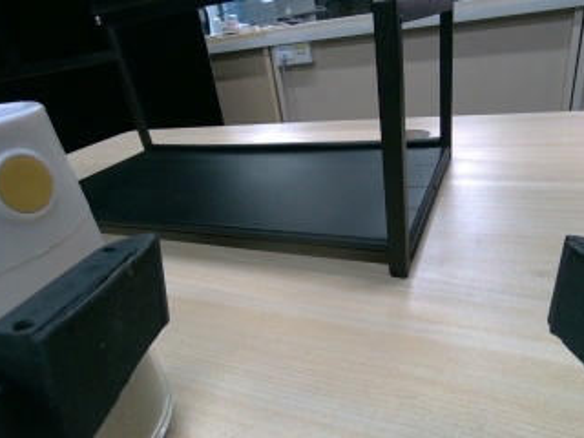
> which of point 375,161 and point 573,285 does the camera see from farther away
point 375,161
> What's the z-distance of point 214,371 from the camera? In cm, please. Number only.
26.2
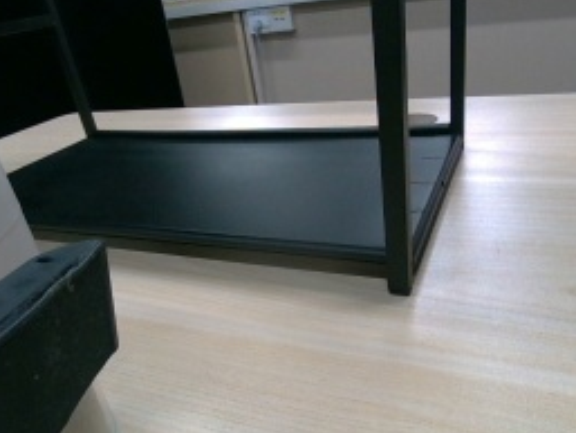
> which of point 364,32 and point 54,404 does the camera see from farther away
point 364,32
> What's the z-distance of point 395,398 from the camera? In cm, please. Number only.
24.3
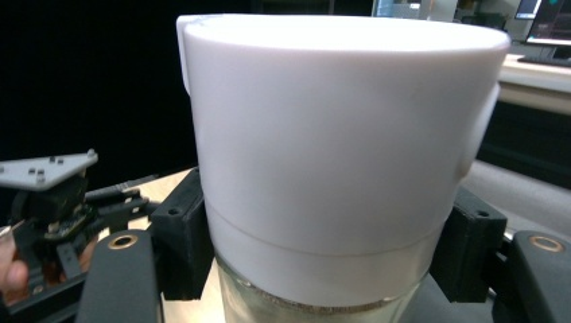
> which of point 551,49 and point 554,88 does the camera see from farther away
point 551,49
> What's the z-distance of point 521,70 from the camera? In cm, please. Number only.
135.2
